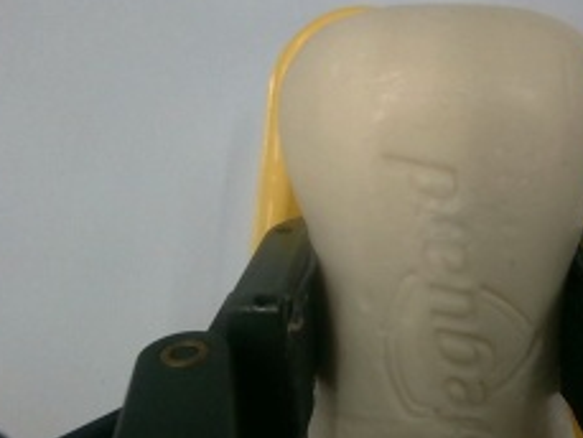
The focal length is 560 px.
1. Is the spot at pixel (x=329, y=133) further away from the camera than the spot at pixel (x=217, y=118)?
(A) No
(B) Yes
(A)
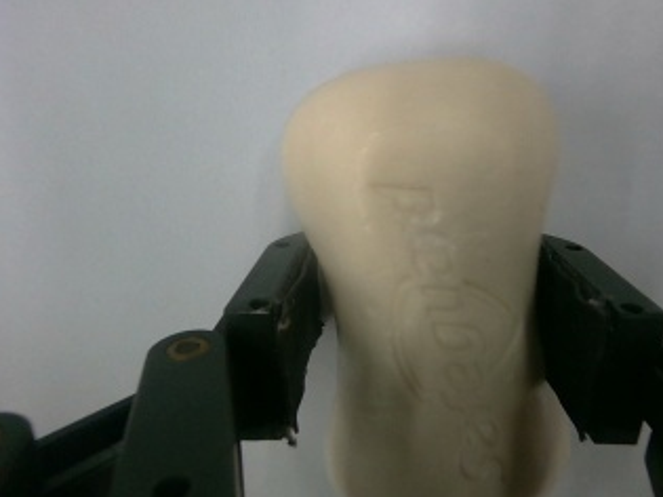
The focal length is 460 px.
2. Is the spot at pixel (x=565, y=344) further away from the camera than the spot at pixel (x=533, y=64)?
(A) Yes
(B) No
(B)
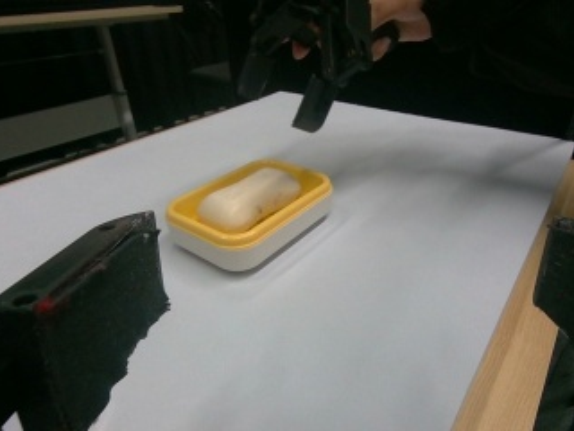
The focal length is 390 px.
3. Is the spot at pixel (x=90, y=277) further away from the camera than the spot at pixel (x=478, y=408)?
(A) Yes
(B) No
(B)
